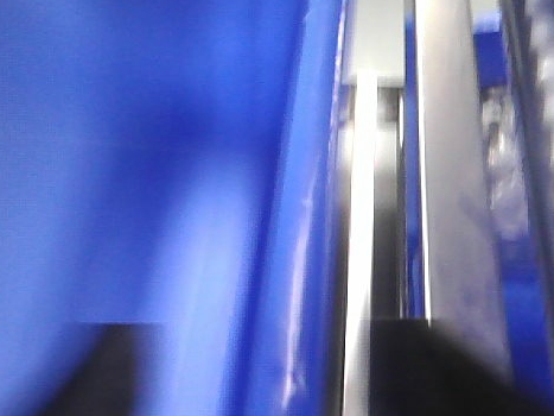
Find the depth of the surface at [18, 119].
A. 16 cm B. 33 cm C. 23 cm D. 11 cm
B. 33 cm
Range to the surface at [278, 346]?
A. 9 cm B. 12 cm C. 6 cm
B. 12 cm
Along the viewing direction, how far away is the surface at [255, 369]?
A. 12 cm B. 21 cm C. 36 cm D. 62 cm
A. 12 cm
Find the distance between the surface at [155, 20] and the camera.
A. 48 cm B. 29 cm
B. 29 cm
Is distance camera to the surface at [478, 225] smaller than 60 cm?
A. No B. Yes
B. Yes
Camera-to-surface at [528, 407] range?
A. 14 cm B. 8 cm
B. 8 cm
